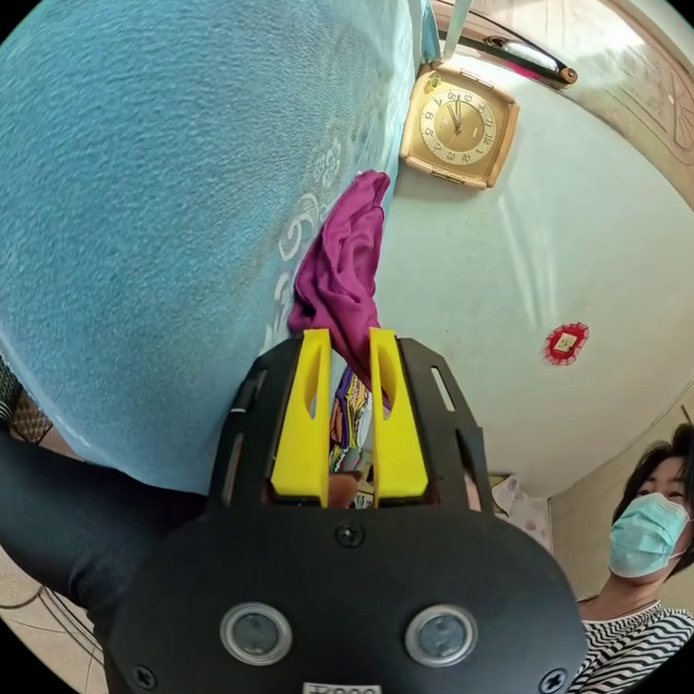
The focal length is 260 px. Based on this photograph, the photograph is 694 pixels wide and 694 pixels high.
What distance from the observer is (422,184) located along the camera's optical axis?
94.7cm

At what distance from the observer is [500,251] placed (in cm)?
104.5

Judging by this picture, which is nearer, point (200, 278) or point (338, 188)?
point (200, 278)

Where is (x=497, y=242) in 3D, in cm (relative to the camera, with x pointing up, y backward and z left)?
(48.4, -102.3, -70.3)

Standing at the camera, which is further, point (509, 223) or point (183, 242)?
point (509, 223)

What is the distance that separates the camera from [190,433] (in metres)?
0.111

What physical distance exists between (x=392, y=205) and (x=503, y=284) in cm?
67.8

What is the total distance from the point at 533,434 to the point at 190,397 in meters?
2.484

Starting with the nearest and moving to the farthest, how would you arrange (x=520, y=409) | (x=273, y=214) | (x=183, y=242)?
(x=183, y=242) < (x=273, y=214) < (x=520, y=409)

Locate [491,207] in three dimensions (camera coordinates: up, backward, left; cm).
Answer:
(61.6, -93.0, -64.0)

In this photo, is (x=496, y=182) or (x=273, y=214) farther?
(x=496, y=182)

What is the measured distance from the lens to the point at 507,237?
99.4cm

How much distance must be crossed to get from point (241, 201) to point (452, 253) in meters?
1.215

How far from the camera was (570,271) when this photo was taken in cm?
98.5

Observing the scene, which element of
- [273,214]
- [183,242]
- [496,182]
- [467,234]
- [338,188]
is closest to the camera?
[183,242]

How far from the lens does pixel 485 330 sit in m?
1.326

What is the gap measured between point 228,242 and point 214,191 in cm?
2.5

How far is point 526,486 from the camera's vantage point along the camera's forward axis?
7.895 feet

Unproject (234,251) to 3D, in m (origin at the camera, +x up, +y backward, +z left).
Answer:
(0.043, -0.107, 0.052)

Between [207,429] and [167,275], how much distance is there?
8.5 centimetres

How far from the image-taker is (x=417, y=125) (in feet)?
2.358

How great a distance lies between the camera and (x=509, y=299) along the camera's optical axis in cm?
117.7

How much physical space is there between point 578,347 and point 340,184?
1.766 meters
